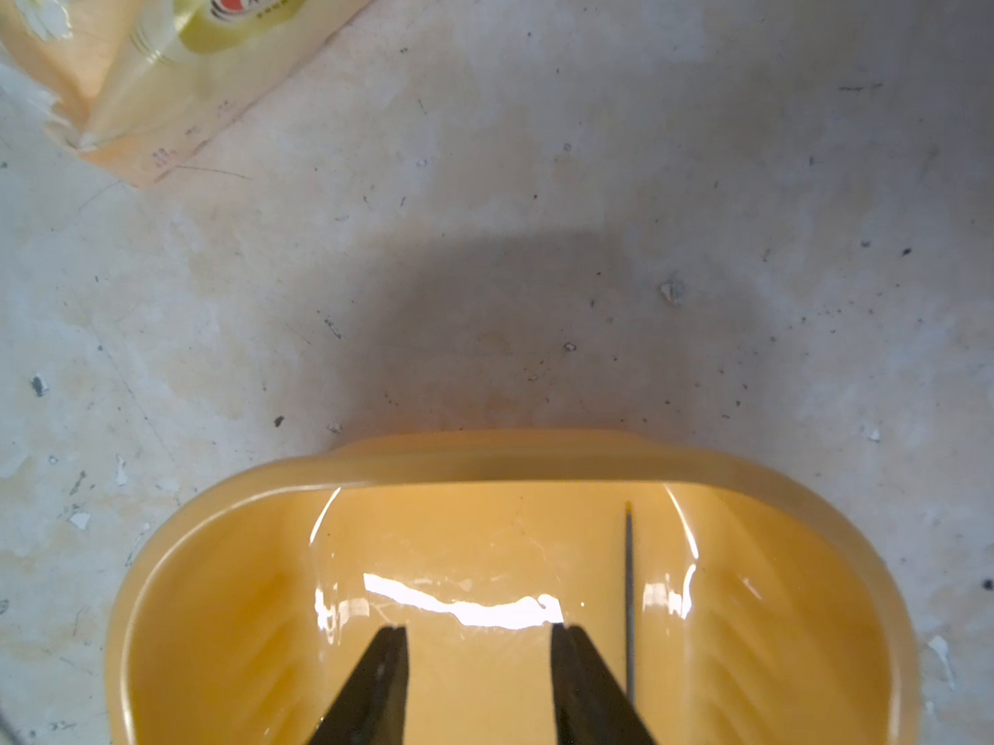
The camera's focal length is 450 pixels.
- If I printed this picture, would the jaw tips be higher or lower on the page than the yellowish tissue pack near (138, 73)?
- Lower.
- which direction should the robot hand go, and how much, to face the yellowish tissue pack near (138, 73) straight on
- Left by 0.076 metres; up by 0.103 metres.
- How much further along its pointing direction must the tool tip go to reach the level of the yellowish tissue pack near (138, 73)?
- 0.061 metres.
